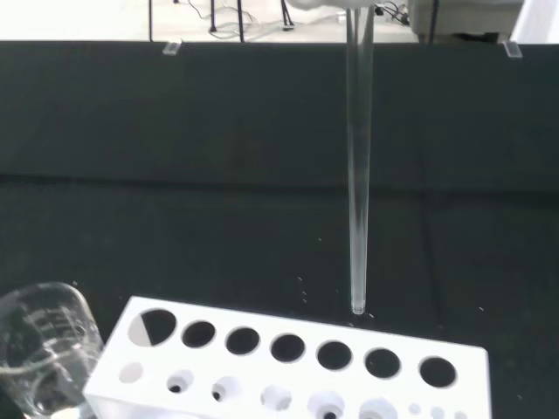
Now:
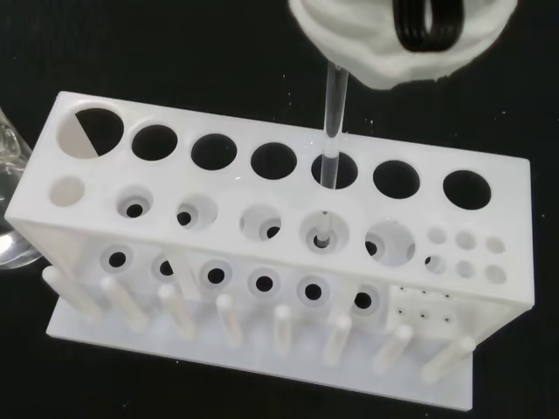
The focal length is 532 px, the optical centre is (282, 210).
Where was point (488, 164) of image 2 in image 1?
[453, 351]
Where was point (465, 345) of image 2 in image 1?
out of view
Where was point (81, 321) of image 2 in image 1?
out of view
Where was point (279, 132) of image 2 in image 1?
[292, 325]
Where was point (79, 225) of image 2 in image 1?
[138, 399]
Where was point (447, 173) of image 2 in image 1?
[421, 358]
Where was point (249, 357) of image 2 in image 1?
out of view
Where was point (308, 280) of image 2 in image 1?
out of view
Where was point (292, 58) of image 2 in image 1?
[306, 263]
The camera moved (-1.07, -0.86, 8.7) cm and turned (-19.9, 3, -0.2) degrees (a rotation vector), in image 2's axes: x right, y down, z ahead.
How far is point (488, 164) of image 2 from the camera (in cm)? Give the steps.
In image 1: (453, 351)
Lens distortion: small
With the camera's turn undone = (453, 351) rotated by (19.9, -3, 0.2) degrees = (418, 163)
Shift in x = 418 - 488 = -70 px
Pixels from centre = 418 - 282 = 136 px
Depth = (focal length * move right - pixels from centre * move ahead) / shift = (532 * (-1.07) - 136 * 8.7) / (-70) = (-569.24 - 1183.2) / (-70) = -1752.44 / (-70) = 25.0 cm
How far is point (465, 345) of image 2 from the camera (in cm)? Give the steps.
In image 1: out of view, so can't triangulate
Estimated depth: about 22.8 cm
